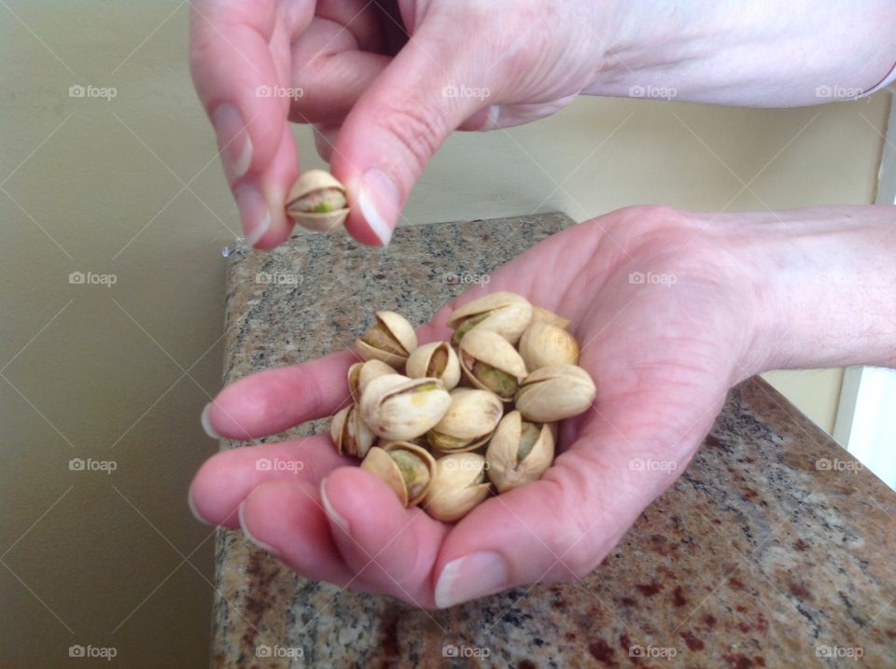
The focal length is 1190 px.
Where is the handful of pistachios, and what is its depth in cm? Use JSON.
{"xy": [463, 402], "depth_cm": 27.6}
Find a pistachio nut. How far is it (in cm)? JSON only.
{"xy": [403, 406], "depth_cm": 26.5}
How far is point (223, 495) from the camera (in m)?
0.253
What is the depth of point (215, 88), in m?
0.251
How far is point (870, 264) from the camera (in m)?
0.332
